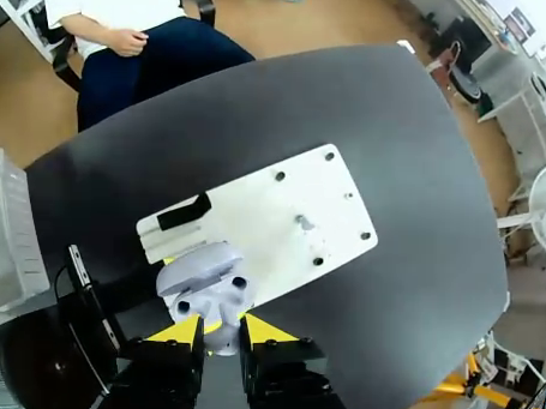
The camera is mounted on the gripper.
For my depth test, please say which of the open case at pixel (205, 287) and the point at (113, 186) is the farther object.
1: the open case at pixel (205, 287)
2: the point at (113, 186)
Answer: 2
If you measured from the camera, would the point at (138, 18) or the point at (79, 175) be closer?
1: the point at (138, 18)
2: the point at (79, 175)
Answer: 2
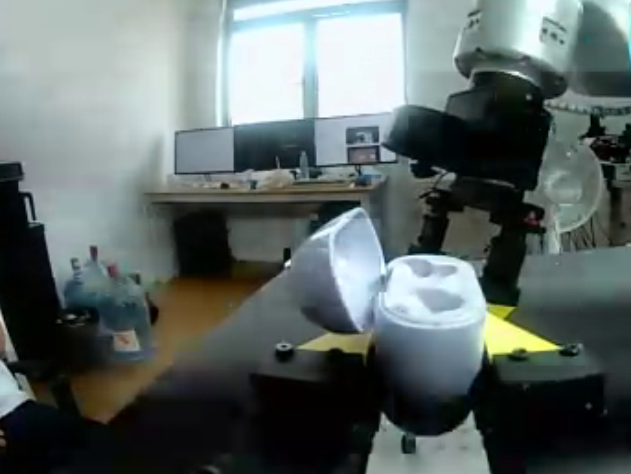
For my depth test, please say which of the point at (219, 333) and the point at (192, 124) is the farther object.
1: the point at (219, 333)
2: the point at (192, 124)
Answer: 2
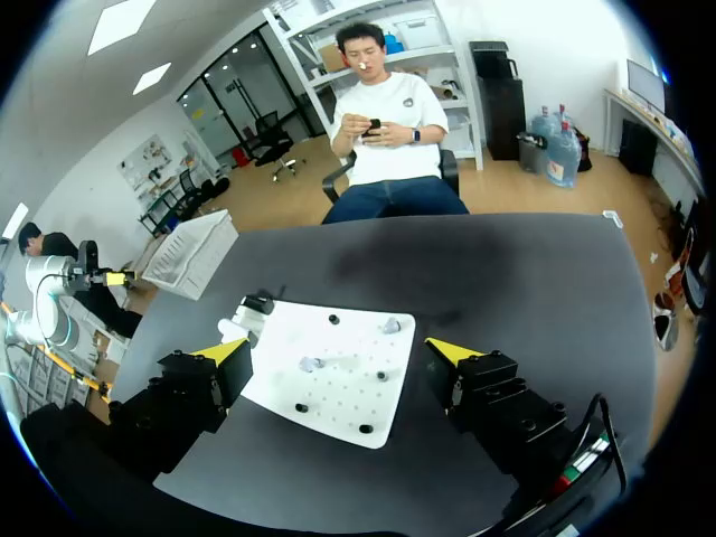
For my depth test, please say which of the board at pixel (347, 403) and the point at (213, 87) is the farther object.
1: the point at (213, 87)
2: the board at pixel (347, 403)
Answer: 1
